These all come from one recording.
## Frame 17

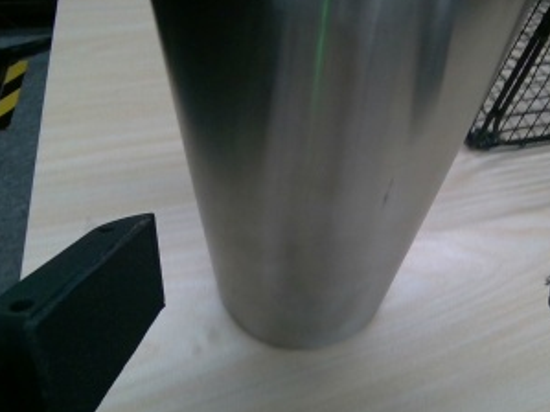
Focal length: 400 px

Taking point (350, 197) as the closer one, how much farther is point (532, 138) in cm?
15.4cm.

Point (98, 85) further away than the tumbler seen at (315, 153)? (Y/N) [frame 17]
Y.

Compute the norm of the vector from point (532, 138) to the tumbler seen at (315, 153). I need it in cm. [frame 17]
24.0cm.

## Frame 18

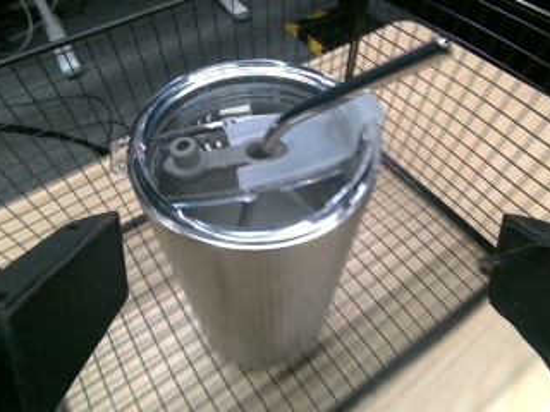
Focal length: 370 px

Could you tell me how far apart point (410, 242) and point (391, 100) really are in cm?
16.9cm.

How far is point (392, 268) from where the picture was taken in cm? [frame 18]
28.0cm.

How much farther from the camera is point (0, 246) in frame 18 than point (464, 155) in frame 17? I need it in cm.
4.6cm.

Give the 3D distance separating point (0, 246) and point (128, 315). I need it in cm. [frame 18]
13.6cm.

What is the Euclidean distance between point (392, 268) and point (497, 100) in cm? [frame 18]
22.8cm.

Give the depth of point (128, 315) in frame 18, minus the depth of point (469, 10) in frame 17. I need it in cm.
18.8cm.

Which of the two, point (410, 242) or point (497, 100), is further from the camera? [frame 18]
Point (497, 100).

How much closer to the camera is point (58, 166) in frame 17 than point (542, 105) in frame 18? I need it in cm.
12.1cm.

